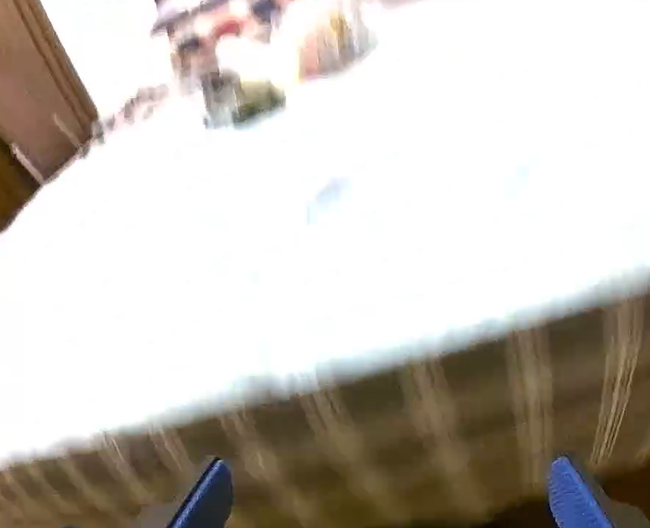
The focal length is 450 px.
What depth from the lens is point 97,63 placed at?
1881 millimetres

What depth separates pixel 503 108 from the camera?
0.176m

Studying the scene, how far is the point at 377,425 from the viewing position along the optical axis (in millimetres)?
169

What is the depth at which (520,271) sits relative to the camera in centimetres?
14.6

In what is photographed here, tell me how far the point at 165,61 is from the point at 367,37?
1.910 metres

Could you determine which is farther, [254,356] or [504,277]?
[254,356]

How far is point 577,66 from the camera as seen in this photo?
0.636ft

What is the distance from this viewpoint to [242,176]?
0.242 meters

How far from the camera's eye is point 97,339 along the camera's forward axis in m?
0.202

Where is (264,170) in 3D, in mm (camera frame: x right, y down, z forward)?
(-32, -49, 233)

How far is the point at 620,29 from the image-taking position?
227mm

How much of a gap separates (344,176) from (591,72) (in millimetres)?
136

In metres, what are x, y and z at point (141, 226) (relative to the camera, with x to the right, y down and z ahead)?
(-0.118, -0.027, 0.273)

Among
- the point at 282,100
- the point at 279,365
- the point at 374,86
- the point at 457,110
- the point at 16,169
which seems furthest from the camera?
the point at 16,169

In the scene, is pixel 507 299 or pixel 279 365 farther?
pixel 279 365

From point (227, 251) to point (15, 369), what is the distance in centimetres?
16.9

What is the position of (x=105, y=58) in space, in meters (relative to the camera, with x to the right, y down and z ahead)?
(-1.085, -1.039, 1.866)

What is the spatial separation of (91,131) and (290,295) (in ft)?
7.231

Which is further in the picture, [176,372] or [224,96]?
[224,96]

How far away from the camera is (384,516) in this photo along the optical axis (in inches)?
8.25

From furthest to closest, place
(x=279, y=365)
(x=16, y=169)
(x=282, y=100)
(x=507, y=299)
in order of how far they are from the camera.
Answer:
(x=16, y=169)
(x=282, y=100)
(x=279, y=365)
(x=507, y=299)

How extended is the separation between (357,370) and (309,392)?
2.1 centimetres

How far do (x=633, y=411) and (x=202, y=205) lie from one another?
0.243 meters
